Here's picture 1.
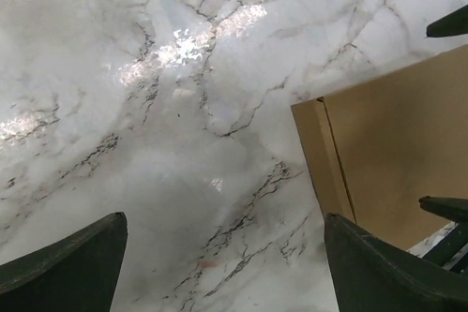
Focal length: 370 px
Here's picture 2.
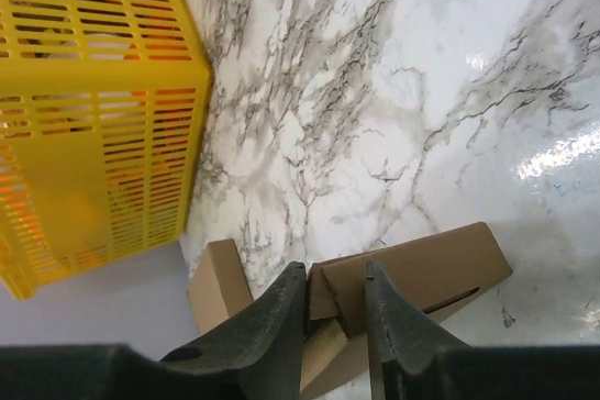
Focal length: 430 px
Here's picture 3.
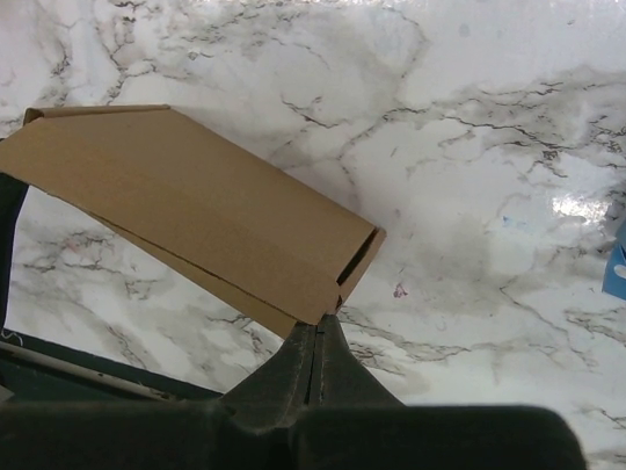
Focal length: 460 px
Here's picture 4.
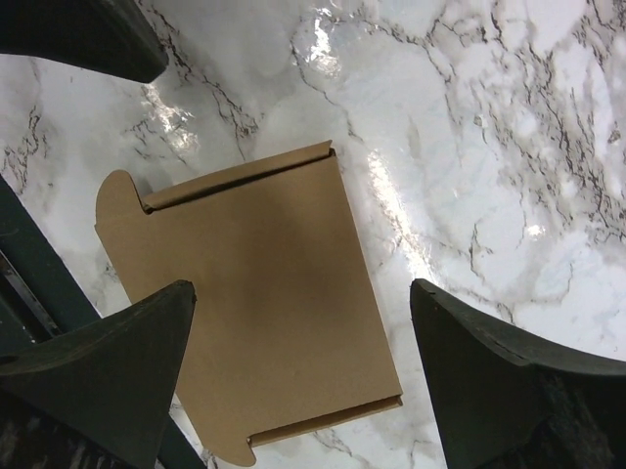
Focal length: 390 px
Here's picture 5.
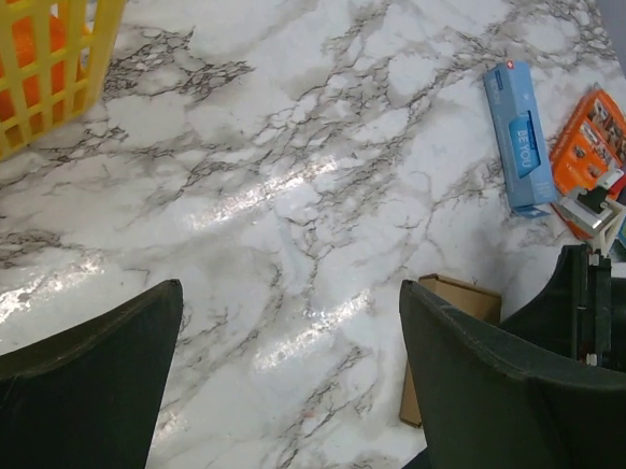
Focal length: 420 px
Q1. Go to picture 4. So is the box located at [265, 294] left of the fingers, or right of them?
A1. left

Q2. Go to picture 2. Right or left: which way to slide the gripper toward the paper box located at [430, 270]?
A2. right

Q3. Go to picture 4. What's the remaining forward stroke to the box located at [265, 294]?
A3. 10 mm

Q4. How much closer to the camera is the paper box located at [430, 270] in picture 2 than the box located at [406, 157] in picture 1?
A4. 52 mm

